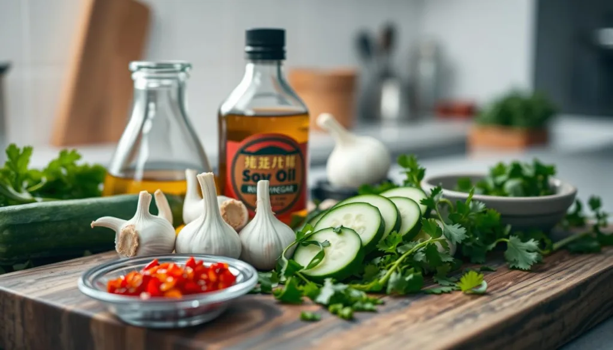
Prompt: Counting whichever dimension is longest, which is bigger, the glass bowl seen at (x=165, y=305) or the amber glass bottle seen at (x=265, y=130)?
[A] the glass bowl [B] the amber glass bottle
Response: B

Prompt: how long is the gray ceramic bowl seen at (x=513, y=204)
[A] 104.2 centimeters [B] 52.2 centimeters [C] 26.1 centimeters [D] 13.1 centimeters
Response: D

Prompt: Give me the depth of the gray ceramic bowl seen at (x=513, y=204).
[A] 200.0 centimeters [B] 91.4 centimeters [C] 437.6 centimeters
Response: B

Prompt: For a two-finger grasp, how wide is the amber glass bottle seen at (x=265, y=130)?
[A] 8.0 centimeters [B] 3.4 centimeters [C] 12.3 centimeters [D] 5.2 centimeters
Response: A

